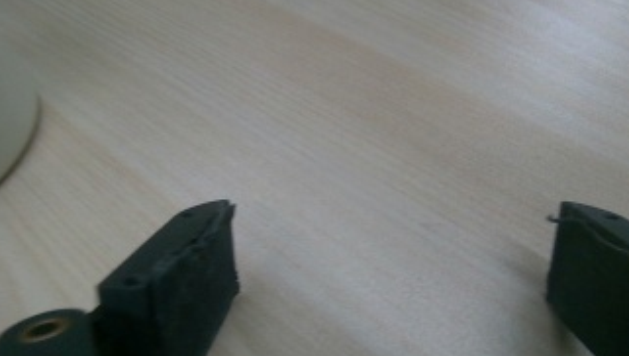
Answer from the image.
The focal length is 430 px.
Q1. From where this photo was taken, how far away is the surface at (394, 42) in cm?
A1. Roughly 15.0 cm from the viewpoint.

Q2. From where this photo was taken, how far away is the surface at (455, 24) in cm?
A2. Roughly 15.2 cm from the viewpoint.

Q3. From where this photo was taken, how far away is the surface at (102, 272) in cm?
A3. Roughly 11.4 cm from the viewpoint.

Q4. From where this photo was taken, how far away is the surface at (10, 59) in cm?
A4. Roughly 15.0 cm from the viewpoint.

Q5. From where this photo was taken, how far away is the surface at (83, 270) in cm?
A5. Roughly 11.5 cm from the viewpoint.

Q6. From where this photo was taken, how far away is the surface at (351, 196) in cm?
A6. Roughly 11.8 cm from the viewpoint.

